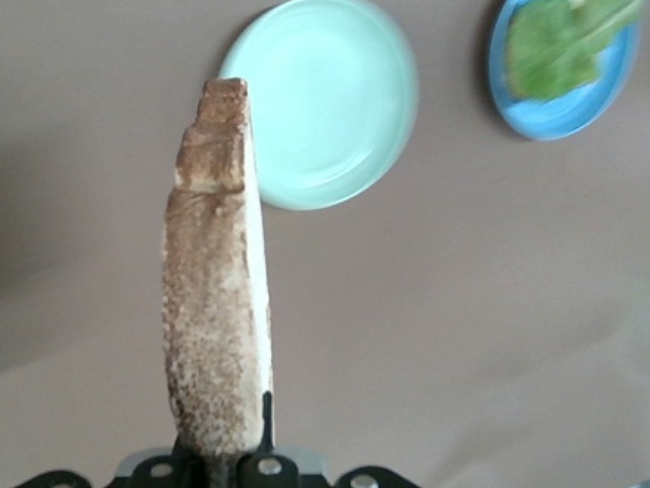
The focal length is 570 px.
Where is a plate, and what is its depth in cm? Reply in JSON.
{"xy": [326, 62], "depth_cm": 54.3}
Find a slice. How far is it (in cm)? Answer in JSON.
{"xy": [218, 345], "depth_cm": 11.5}
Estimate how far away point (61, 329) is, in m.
0.533
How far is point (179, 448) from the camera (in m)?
0.127
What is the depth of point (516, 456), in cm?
82.1
